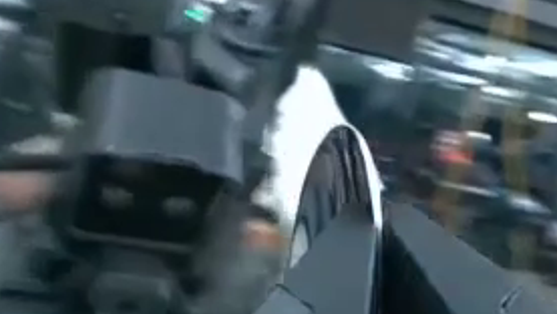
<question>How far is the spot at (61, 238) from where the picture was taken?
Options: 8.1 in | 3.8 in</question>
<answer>8.1 in</answer>
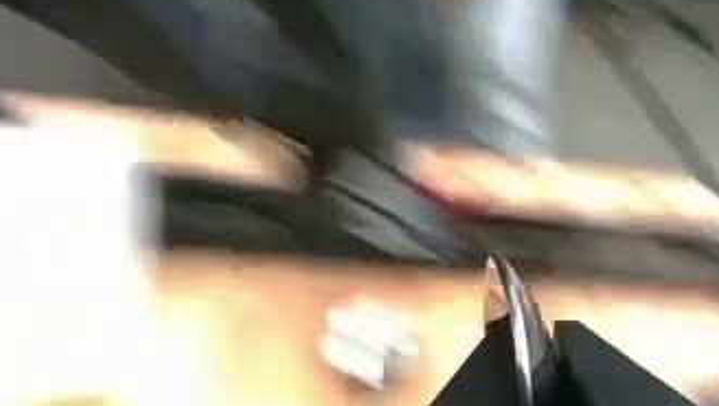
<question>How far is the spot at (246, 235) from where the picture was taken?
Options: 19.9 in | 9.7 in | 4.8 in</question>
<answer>19.9 in</answer>
